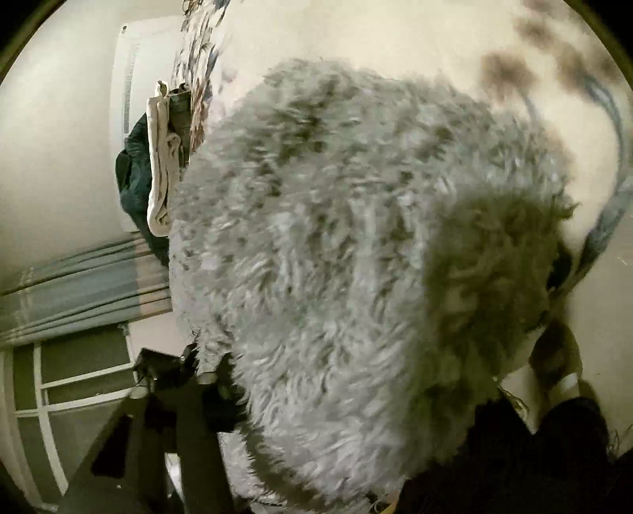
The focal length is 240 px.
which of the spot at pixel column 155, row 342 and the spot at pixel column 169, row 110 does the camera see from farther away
The spot at pixel column 155, row 342.
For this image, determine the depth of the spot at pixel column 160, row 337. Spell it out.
One hundred forty-seven centimetres.
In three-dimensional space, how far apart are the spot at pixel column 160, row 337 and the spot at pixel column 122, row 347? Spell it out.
Thirty-five centimetres.
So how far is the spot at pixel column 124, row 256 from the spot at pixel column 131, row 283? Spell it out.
Thirty-one centimetres.
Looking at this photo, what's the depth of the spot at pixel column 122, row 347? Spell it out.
One hundred thirty-two centimetres.
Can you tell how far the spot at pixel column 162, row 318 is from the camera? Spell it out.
One hundred fifty-six centimetres.
